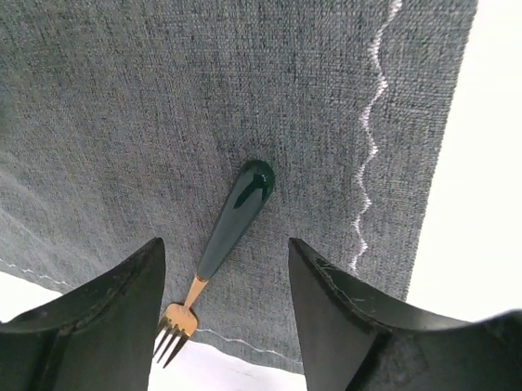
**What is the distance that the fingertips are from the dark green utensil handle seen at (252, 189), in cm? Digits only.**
2.6

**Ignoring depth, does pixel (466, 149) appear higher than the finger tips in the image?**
yes

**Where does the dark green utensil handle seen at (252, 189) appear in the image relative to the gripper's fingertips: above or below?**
above

